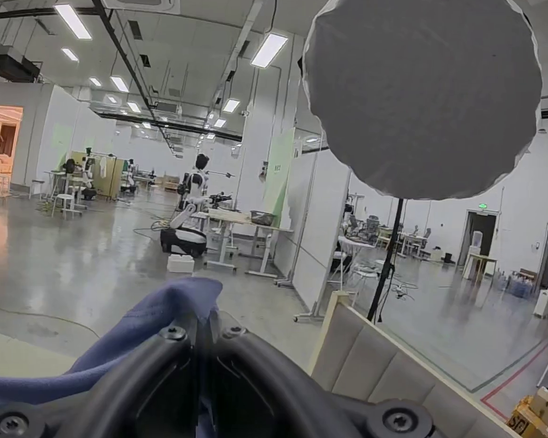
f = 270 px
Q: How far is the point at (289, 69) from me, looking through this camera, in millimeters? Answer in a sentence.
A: The point at (289, 69) lies at roughly 5797 millimeters from the camera.
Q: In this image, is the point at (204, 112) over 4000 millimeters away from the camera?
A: yes
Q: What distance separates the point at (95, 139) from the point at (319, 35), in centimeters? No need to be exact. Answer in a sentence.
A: Between the point at (95, 139) and the point at (319, 35), the distance is 710 centimeters.
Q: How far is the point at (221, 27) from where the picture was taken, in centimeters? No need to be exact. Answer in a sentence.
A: The depth of the point at (221, 27) is 501 centimeters.
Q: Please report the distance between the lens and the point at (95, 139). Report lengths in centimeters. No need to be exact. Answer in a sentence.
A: The point at (95, 139) is at a depth of 571 centimeters.
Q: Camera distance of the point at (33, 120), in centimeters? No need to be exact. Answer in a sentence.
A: The point at (33, 120) sits 429 centimeters from the camera.
